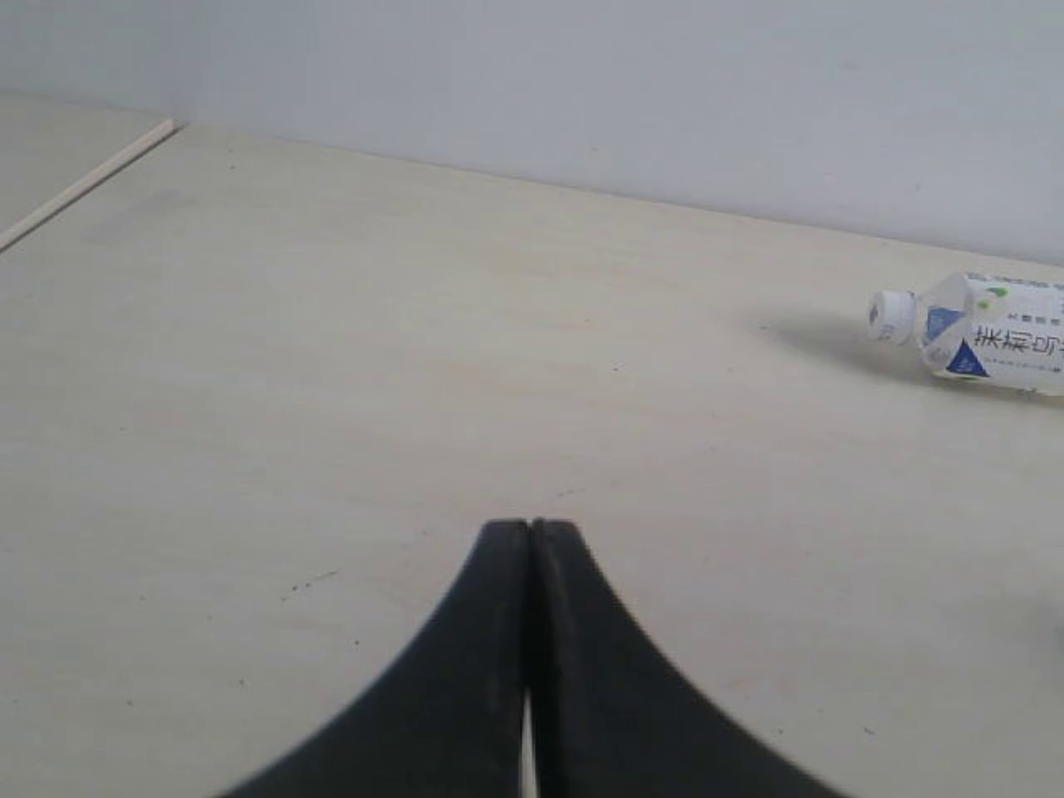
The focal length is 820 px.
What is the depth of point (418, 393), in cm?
43.3
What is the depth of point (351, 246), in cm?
55.5
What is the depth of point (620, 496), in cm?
38.4
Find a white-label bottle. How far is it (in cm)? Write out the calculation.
Position in the image: (981, 333)
Endpoints: (961, 379), (974, 273)
Span in pixels = sqrt((974 - 961)^2 + (379 - 273)^2) = 107 px
Physical span ≈ 6.0 cm
Distance = focal length * physical span / span in pixels = 820 * 6.0 / 107 = 46.0 cm
